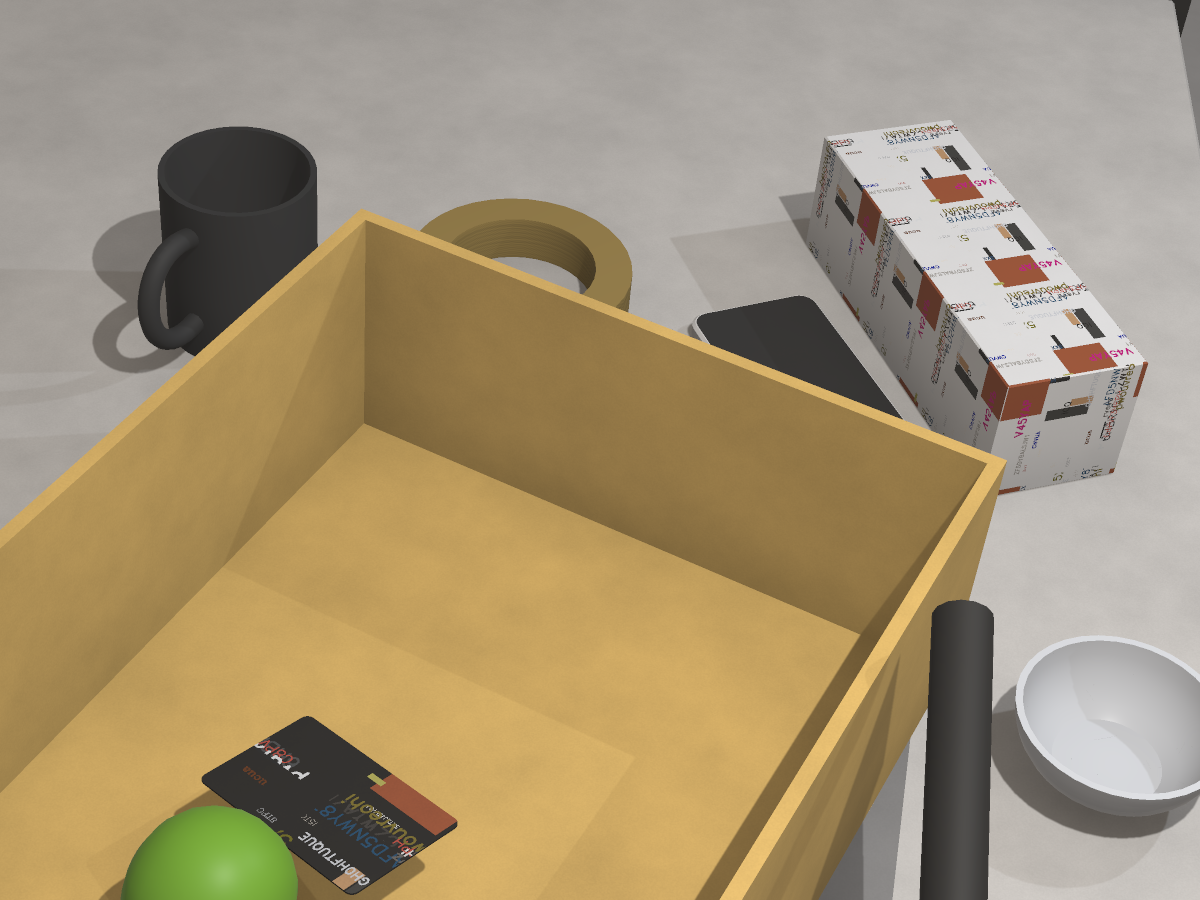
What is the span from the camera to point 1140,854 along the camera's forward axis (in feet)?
2.84

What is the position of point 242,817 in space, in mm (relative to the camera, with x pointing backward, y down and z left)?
(-768, 130, 127)

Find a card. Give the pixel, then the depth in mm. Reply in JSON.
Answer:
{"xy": [330, 804], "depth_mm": 805}

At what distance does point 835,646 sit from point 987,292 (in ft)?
0.65

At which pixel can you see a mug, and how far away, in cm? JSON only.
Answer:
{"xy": [225, 245], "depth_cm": 99.7}

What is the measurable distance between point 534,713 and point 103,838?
17.9 centimetres

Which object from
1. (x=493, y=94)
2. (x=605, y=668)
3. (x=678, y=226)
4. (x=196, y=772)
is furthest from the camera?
(x=493, y=94)

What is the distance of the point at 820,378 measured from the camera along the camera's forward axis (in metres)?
1.06

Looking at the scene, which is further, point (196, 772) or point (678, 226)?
point (678, 226)

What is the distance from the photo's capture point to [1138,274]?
3.803ft

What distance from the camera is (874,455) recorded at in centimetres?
87.6

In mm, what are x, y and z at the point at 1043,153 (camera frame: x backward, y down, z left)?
(-1240, -170, -254)

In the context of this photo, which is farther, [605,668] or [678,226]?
[678,226]

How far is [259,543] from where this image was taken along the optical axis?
0.95 m

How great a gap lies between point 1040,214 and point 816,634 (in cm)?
36.4

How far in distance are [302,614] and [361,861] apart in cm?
16.6

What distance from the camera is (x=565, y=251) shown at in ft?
3.66

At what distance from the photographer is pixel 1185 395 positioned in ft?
3.56

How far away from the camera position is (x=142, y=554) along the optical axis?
87.0cm
